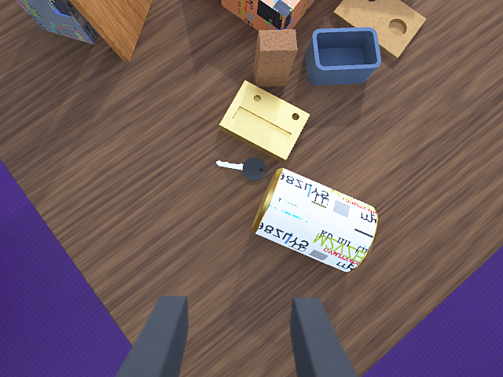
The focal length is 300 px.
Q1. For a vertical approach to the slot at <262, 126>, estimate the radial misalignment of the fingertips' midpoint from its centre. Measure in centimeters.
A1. 14.6 cm

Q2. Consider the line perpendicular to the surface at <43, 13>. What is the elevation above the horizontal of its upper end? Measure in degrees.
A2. 0 deg

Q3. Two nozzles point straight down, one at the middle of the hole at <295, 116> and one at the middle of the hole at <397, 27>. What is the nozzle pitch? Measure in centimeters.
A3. 18.7 cm

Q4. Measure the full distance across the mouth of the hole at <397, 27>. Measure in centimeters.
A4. 2.4 cm

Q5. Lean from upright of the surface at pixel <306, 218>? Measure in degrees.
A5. 79 deg

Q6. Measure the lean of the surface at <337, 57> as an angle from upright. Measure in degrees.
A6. 90 deg

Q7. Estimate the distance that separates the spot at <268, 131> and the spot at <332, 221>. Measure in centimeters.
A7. 13.3 cm

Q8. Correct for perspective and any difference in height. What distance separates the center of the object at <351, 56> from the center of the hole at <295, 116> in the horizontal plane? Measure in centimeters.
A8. 9.5 cm

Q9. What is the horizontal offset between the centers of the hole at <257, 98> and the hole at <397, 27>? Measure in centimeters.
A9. 21.1 cm

